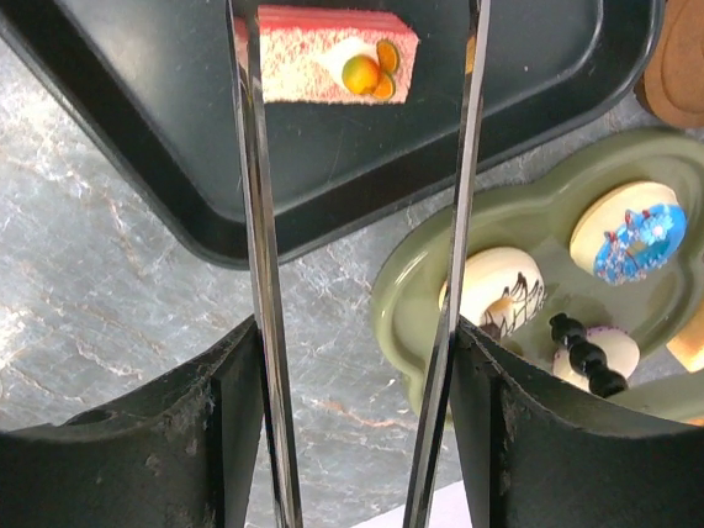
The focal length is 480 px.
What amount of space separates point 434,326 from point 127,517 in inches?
11.41

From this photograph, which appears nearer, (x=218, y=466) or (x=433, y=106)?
(x=218, y=466)

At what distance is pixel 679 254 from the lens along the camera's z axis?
34.5 cm

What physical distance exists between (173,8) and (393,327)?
217mm

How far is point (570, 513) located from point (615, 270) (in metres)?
0.275

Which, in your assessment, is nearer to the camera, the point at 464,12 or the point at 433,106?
the point at 464,12

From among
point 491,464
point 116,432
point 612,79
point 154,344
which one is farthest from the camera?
point 154,344

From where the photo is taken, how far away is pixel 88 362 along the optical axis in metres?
0.294

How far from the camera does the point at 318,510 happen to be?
1.641 feet

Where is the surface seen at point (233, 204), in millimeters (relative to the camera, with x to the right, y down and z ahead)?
(-60, -30, 246)

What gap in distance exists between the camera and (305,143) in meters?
0.235

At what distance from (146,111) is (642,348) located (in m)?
0.428

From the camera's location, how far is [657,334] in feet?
1.352

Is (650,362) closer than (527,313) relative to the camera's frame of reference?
No

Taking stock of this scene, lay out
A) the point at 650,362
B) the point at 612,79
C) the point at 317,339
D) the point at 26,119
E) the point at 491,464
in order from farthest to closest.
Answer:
1. the point at 650,362
2. the point at 317,339
3. the point at 612,79
4. the point at 26,119
5. the point at 491,464

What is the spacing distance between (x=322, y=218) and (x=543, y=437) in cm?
19.2

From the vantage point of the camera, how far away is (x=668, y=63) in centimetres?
24.4

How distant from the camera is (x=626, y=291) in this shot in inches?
14.64

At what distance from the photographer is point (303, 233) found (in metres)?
0.248

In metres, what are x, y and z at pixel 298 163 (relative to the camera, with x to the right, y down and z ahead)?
(-0.026, -0.050, 0.241)

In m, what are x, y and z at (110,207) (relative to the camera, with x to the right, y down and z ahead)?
(-0.116, -0.027, 0.233)

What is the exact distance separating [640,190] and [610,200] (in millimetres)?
18

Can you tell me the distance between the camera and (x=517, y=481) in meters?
0.079
